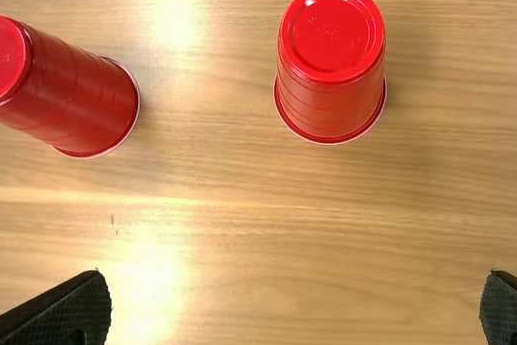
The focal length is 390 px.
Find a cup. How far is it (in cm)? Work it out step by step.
Position in the image: (72, 98)
Opposite edges: (30, 135), (67, 45)
Span in pixels = √((67 − 30)² + (135 − 45)²) = 97 px
Real span ≈ 7.4 cm
Distance = focal length × real span / span in pixels = 390 × 7.4 / 97 = 29.8 cm
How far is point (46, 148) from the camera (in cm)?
35.1
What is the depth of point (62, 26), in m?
0.368
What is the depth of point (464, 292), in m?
0.308
